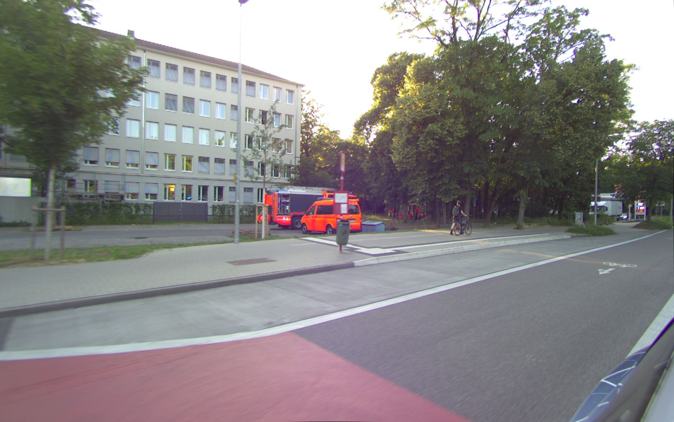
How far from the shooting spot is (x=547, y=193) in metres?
44.6

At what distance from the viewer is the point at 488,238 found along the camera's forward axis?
1627cm

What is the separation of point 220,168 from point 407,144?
25050 millimetres

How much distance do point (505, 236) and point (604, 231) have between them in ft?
45.9

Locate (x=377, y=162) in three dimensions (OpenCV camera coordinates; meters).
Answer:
(5.02, -4.73, 39.13)

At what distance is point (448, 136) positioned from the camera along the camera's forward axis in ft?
75.3

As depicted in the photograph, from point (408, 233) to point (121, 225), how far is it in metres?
21.4

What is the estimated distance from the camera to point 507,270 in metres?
8.79

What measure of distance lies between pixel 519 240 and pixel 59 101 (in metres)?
18.4

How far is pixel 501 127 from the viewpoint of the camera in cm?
2275

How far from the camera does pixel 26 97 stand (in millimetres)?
6952

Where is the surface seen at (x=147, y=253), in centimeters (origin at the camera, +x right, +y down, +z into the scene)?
(-533, 128, 1003)

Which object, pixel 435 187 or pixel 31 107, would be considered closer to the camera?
pixel 31 107

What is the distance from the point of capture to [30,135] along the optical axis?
28.4 feet

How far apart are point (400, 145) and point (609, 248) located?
45.0ft

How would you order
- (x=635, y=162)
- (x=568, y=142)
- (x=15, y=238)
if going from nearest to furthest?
(x=15, y=238), (x=568, y=142), (x=635, y=162)

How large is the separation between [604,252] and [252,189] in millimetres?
37002

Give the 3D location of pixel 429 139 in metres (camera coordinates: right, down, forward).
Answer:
(6.53, -4.38, 23.40)

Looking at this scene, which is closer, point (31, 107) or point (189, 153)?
point (31, 107)

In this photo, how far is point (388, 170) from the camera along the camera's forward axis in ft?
120

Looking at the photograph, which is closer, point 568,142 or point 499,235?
point 499,235

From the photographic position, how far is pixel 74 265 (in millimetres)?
8265

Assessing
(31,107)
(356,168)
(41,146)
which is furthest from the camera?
(356,168)
